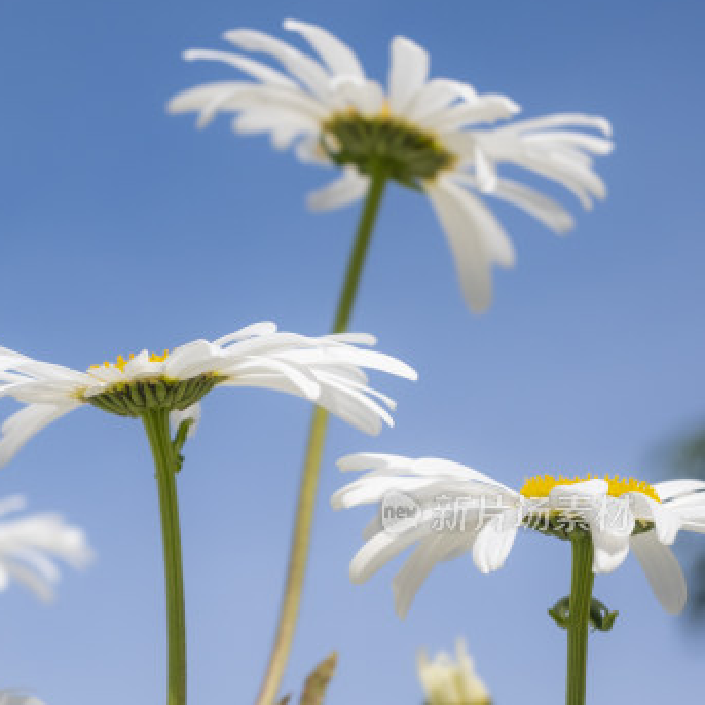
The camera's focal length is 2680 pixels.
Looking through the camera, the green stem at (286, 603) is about 41.8 cm away.
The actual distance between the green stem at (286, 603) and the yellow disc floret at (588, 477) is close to 8.2 cm.
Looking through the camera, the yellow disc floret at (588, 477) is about 34.7 cm away.
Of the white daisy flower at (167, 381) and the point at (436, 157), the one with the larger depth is the point at (436, 157).
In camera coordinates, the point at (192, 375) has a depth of 33.1 cm.
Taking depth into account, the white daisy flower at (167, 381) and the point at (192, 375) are 0.3 cm apart.
